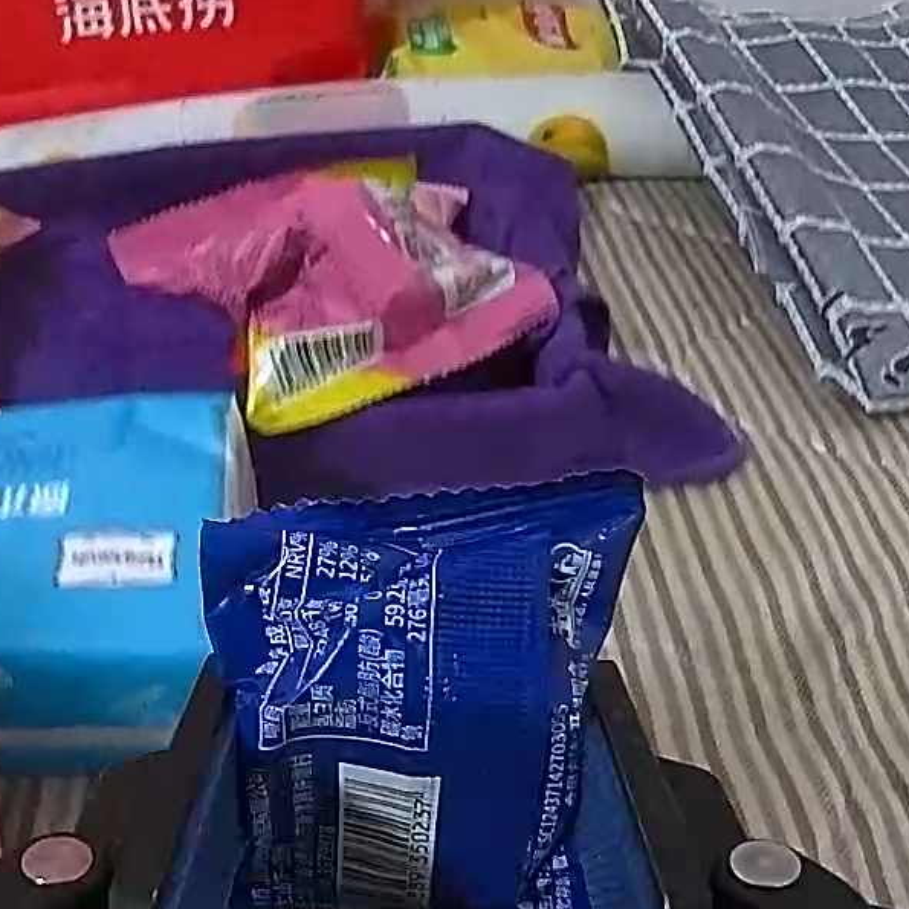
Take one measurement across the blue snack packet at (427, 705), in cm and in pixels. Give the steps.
Actual size: about 4.1 cm
Endpoints: (229, 701), (592, 709)
Size in pixels = sqrt((592 - 229)^2 + (709 - 701)^2) = 363 px
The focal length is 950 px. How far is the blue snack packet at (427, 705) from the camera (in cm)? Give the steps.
Distance from the camera = focal length * actual size / size in pixels = 950 * 4.1 / 363 = 10.7 cm
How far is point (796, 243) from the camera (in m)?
0.338
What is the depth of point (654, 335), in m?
0.358
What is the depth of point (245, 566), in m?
0.105
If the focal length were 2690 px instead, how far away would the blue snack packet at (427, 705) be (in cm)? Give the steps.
Distance from the camera = focal length * actual size / size in pixels = 2690 * 4.1 / 363 = 30.4 cm
